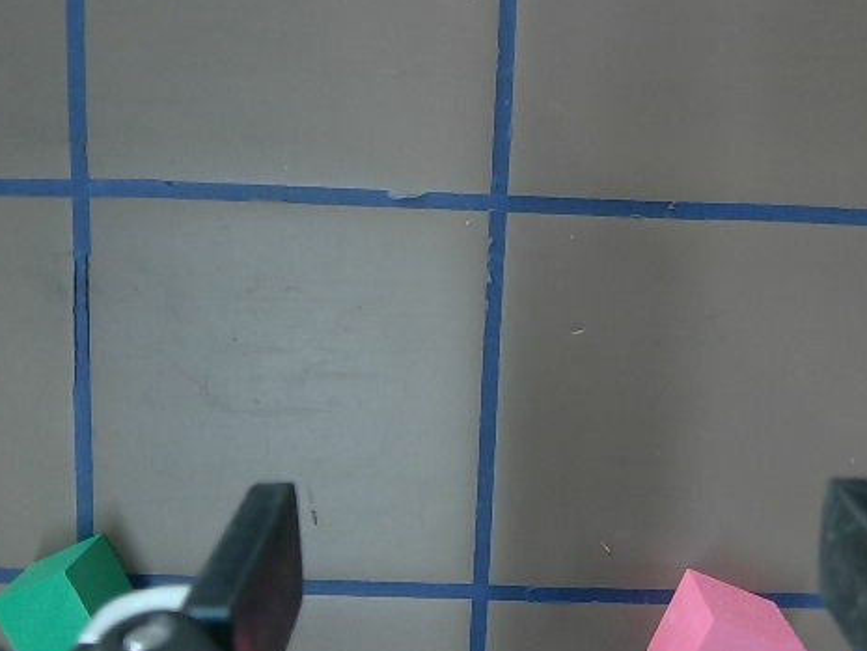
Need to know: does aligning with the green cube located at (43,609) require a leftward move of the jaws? Yes.
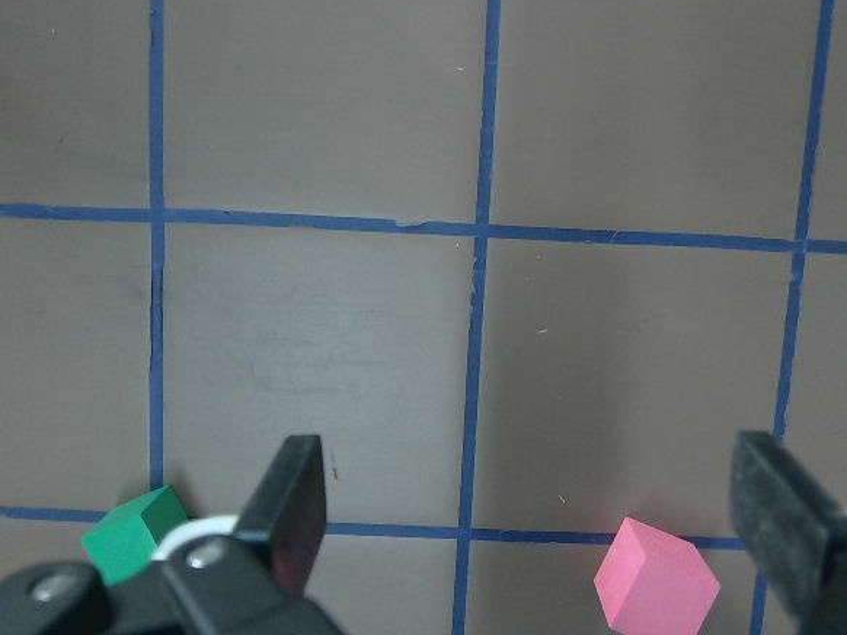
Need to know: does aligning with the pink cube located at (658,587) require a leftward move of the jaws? No.
